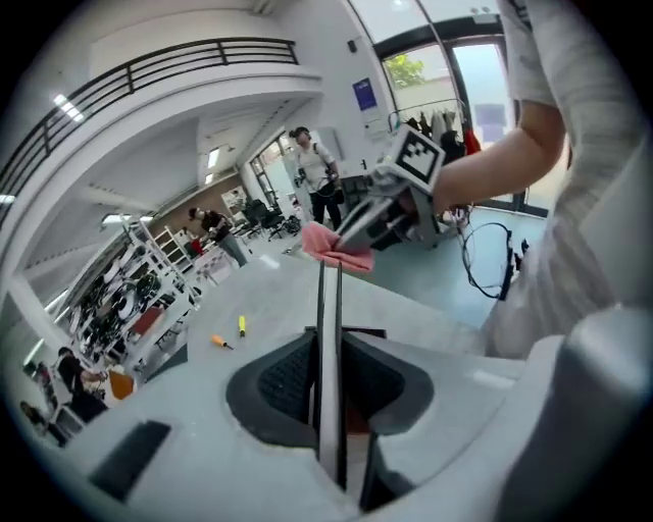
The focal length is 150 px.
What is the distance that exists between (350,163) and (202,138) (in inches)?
121.26

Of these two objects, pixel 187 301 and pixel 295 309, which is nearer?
pixel 295 309

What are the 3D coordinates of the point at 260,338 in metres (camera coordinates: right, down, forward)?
(-0.215, 0.269, 0.442)

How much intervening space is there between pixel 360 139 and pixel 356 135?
103 mm

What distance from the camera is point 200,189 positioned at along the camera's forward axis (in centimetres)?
460.1

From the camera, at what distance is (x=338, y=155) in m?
2.62

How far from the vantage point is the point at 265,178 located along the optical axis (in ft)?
16.91

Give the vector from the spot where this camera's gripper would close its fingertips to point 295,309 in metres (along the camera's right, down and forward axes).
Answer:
(-0.117, 0.131, 0.400)

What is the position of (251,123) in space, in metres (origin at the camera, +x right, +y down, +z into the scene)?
(-1.807, -3.187, 2.785)

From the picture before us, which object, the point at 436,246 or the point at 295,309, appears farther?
the point at 436,246

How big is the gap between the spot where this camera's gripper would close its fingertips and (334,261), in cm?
9.5

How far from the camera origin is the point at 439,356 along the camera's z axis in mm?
252

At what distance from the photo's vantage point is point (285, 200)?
475.3 centimetres

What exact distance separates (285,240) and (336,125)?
2790 millimetres

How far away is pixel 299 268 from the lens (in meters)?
0.71

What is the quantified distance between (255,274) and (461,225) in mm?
2302

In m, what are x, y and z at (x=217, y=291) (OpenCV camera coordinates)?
(-0.645, 0.207, 0.789)

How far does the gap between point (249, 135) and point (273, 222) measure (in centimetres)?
266.9

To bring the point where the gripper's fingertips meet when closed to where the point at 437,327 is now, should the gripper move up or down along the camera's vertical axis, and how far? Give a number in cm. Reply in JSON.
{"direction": "down", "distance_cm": 11.9}

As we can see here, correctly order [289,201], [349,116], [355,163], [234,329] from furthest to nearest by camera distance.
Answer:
[289,201], [355,163], [349,116], [234,329]

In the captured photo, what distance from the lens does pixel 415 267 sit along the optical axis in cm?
143.6

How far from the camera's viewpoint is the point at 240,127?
8.839 ft

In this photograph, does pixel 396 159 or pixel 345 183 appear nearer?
pixel 396 159

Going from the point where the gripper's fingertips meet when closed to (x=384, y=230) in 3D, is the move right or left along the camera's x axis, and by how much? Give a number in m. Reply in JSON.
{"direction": "right", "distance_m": 0.067}

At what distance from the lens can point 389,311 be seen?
1.286 ft

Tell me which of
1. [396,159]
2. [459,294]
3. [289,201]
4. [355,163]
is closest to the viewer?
[396,159]

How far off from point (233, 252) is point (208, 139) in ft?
8.47
